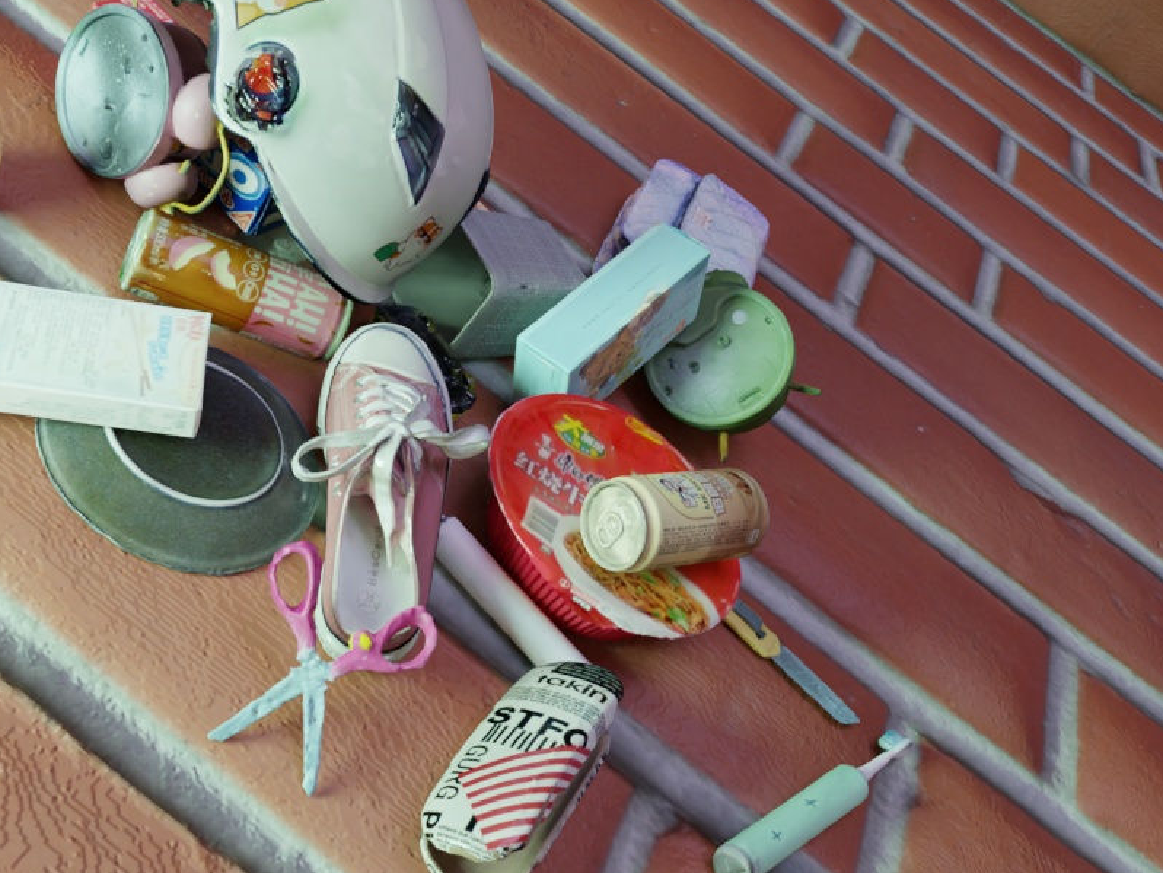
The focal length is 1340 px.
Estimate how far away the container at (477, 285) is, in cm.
100.2
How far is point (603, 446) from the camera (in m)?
0.852
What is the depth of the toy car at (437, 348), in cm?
94.2
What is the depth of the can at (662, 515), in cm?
83.3
